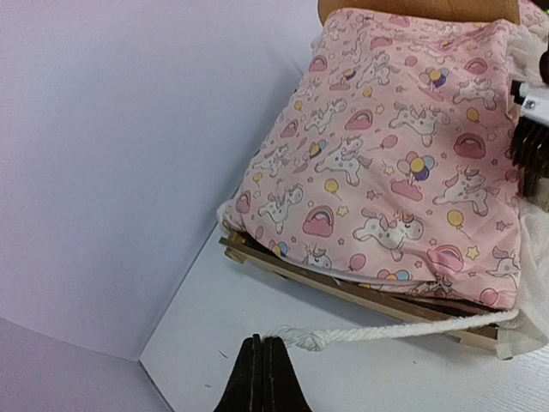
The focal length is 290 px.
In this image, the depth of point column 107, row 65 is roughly 40.5 centimeters.
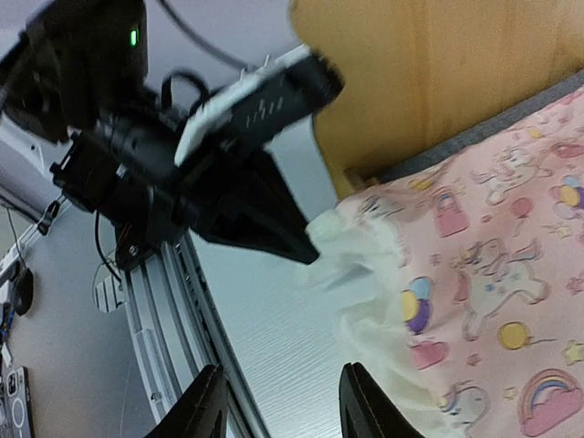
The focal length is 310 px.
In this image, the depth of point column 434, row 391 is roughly 12.7 centimeters.
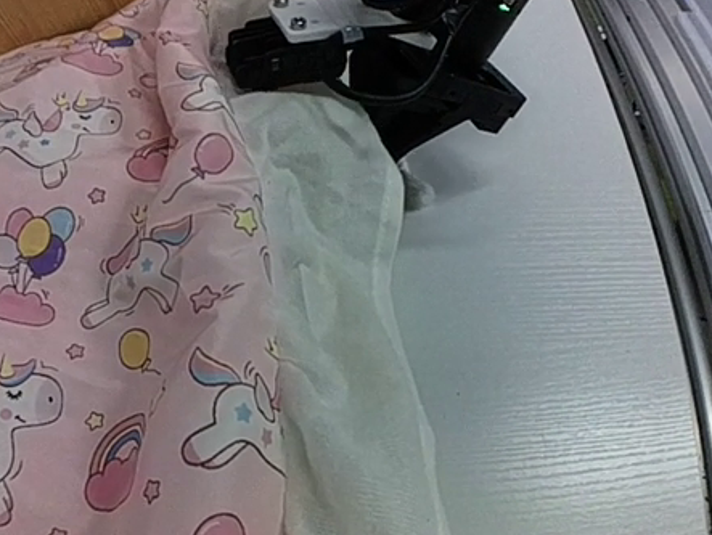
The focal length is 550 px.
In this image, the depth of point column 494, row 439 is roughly 25.8 centimeters.
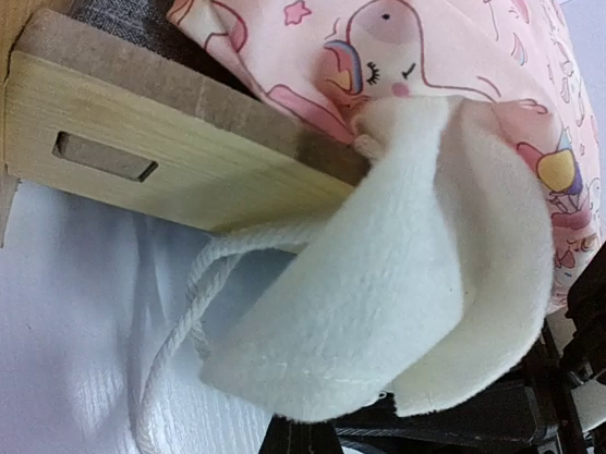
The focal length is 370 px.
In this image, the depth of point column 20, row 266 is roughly 10.7 centimeters.
